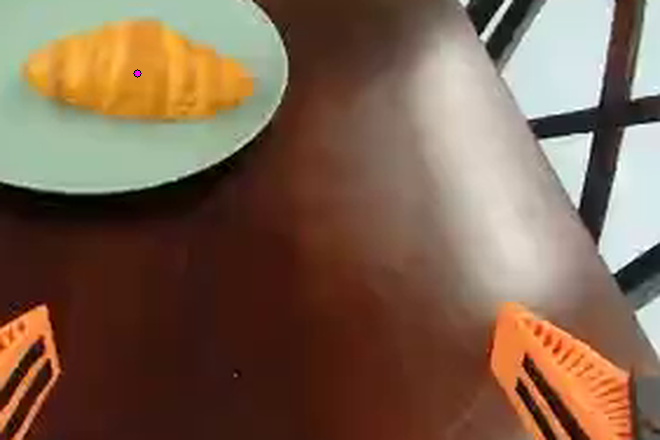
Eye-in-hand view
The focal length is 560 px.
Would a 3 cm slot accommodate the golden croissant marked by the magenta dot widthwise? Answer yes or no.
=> No.
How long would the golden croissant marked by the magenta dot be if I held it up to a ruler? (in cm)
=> 13.8
